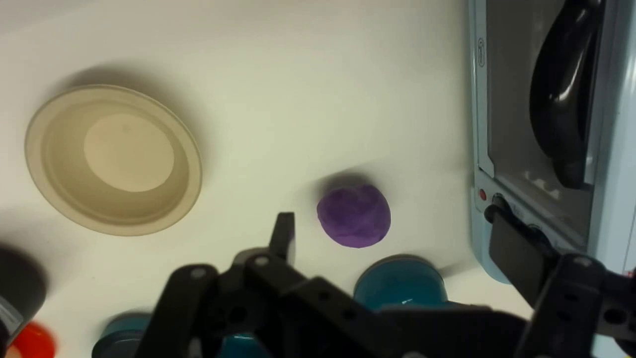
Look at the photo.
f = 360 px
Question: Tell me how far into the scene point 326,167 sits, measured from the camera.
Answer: 41.5 centimeters

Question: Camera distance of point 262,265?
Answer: 11.3 centimeters

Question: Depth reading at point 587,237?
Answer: 25.1 centimeters

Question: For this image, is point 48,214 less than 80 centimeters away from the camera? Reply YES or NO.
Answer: YES

